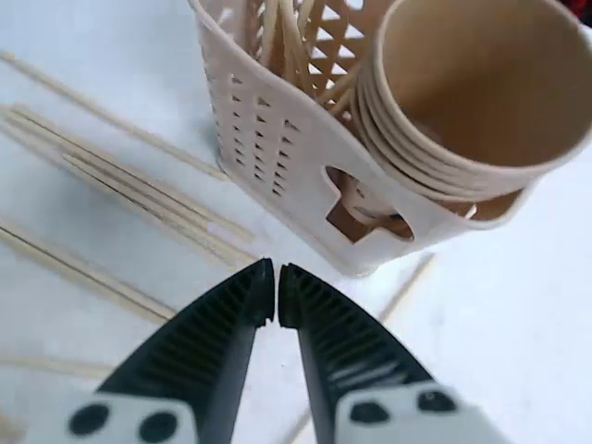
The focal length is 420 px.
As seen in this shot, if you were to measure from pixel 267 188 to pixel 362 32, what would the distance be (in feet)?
0.365

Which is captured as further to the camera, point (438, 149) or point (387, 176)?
point (387, 176)

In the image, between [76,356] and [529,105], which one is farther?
[76,356]

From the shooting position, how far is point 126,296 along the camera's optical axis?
27.4cm

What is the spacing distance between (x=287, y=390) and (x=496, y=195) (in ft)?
0.624

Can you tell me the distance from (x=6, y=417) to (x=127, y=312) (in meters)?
0.090

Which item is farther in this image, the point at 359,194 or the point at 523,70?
the point at 359,194

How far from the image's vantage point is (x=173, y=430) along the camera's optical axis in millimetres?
71

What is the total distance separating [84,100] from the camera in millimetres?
308

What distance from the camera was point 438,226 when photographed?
0.512 ft

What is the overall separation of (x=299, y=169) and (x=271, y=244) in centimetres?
9.7

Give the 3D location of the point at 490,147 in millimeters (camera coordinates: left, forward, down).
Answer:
(-80, 180, -32)

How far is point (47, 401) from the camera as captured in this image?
0.826ft

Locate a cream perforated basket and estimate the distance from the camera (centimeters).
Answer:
(278, 149), 20.5 centimeters

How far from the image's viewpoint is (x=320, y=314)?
111 millimetres

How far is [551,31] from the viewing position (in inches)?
5.80

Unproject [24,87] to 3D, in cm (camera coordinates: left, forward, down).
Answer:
(20.6, 30.7, -9.9)

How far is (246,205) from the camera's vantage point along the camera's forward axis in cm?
30.0
